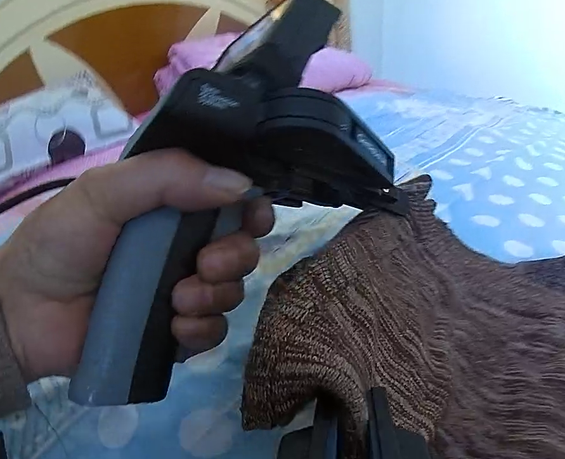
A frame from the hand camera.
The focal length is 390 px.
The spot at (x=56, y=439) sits 174 mm from the camera.
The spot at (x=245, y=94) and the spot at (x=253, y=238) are 66 mm apart.
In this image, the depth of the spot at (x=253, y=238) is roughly 181 mm.
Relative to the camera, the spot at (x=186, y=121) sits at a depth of 140 mm.
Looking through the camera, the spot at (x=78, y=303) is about 150 mm away.
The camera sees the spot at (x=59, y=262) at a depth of 141 mm.
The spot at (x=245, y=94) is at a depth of 152 mm.
